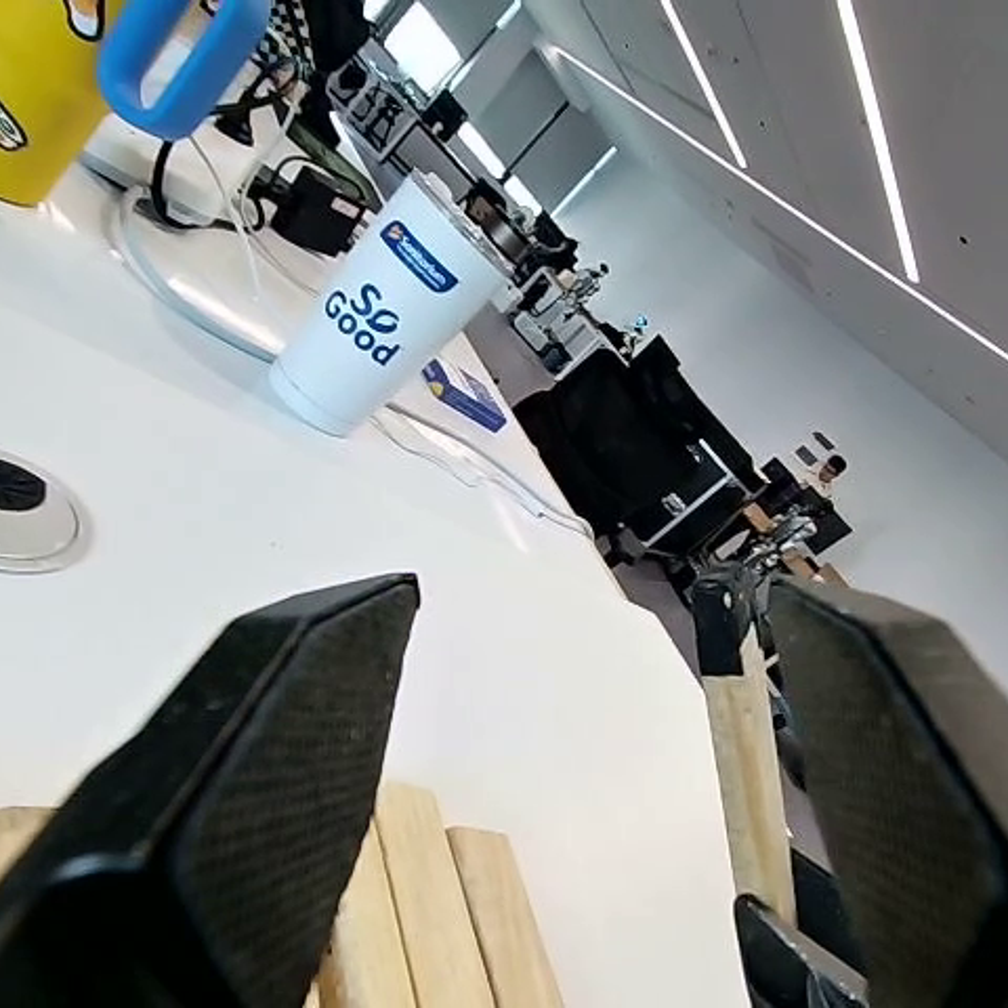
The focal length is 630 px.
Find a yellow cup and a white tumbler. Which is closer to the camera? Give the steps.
Yellow cup: at (5, 106), depth ≈ 31.7 cm
White tumbler: at (418, 274), depth ≈ 40.2 cm
Depths: 31.7 < 40.2
Answer: yellow cup
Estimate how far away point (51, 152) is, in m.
0.343
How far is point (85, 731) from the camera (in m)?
0.195
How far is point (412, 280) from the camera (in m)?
0.403
